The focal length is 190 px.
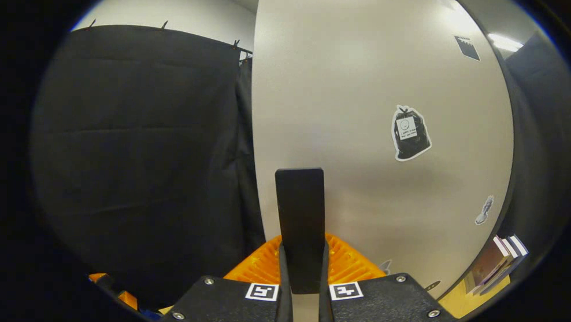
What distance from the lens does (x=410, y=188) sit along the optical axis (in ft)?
0.41

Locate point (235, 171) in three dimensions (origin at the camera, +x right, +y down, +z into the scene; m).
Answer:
(-0.139, 0.035, 0.499)

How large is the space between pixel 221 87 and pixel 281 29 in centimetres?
37.8

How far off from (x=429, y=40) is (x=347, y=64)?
0.320 ft

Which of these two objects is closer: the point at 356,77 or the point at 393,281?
the point at 393,281

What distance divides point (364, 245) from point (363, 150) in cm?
10.2

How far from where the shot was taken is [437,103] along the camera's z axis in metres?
0.11

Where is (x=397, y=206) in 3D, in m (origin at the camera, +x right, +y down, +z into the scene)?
(0.093, 0.045, 0.131)

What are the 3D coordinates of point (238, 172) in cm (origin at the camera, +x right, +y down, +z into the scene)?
(-13.2, 3.8, 50.3)

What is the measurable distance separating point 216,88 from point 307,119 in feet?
1.39

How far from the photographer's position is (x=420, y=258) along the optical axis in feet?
0.41

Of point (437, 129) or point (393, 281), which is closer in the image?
point (393, 281)

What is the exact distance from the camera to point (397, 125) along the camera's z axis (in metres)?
0.13

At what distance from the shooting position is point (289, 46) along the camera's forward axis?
5.90 inches

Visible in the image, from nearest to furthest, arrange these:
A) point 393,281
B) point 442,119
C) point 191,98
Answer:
1. point 393,281
2. point 442,119
3. point 191,98

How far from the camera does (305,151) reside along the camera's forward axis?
0.15 meters

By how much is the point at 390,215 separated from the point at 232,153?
1.456 ft

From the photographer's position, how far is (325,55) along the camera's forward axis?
13.9 centimetres

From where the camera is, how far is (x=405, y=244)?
0.13 m

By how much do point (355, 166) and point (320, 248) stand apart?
0.257 ft

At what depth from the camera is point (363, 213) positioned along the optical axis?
0.466 feet

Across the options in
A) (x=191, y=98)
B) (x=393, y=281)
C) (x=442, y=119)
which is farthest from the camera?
(x=191, y=98)

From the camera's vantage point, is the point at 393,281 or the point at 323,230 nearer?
the point at 393,281
